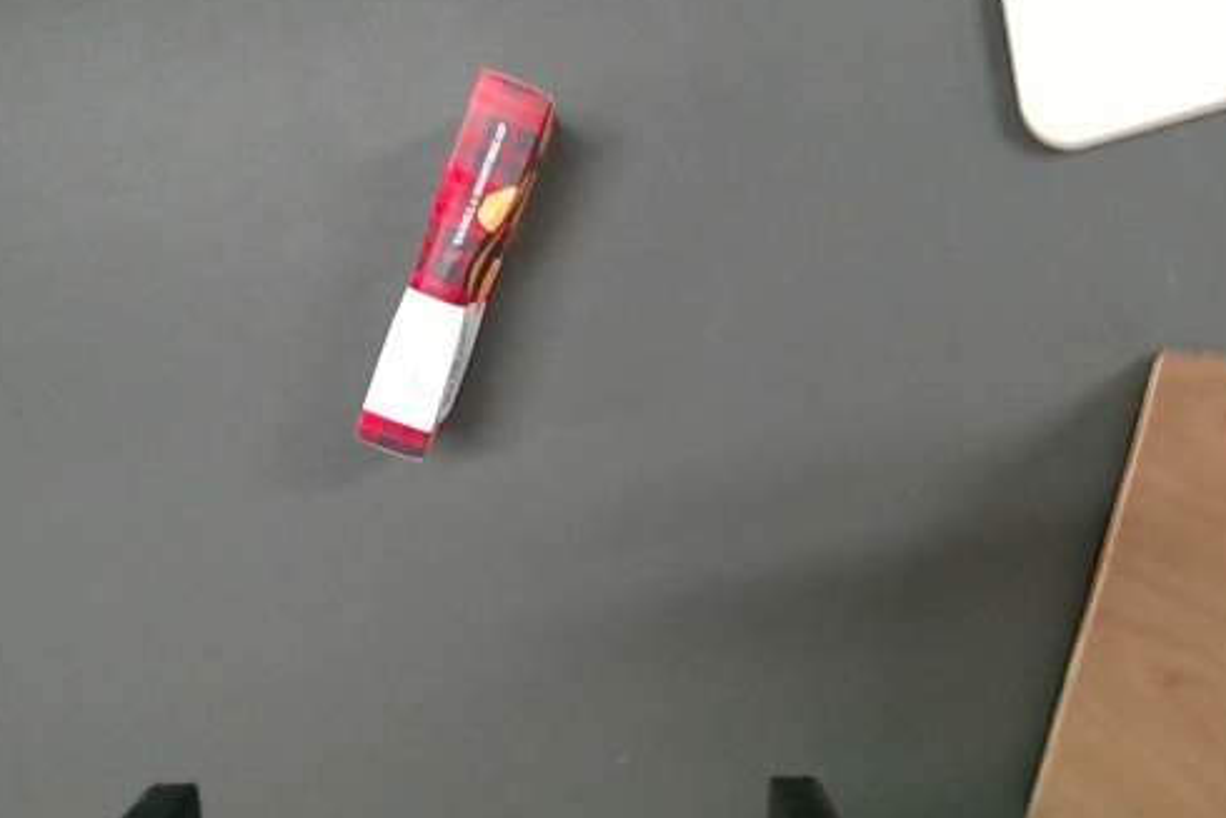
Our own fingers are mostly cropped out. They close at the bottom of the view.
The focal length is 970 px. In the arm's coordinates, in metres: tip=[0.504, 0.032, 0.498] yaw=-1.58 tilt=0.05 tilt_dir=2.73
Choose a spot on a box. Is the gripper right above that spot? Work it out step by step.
Box: pixel (454, 263)
Where the gripper would land: (541, 396)
Error right in the picture ≈ -0.045 m
Error up in the picture ≈ 0.088 m
Picture right, in the arm's axes = (cos(yaw), sin(yaw)) = (cos(-1.58), sin(-1.58)) = (-0.009, -1.000)
Picture up, in the arm's axes = (-sin(yaw), cos(yaw)) = (1.000, -0.009)
Move = error right * picture right + error up * picture up = -0.045 * (-0.009, -1.000) + 0.088 * (1.000, -0.009) = (0.088, 0.044) m
New position = tip + move = (0.504, 0.032) + (0.088, 0.044) = (0.592, 0.076) m
Length of the move = sqrt(0.088^2 + 0.044^2) = 0.098 m
Lined up (within 0.02 m)? 0.098 >= 0.02, so no
